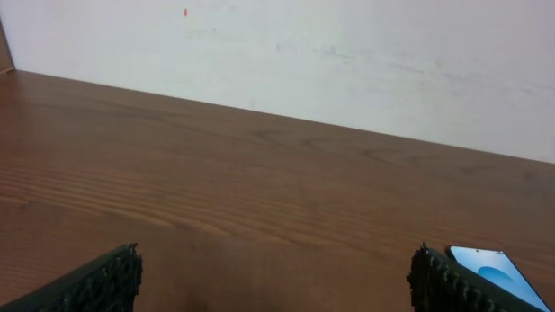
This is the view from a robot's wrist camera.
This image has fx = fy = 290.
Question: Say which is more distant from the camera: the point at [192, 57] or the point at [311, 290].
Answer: point at [192, 57]

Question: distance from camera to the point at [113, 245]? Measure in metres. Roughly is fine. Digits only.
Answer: 0.29

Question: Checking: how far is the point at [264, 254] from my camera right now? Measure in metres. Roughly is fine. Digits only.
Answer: 0.31

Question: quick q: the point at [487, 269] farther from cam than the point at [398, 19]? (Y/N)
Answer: N

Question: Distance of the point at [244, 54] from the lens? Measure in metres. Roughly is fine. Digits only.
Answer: 0.57

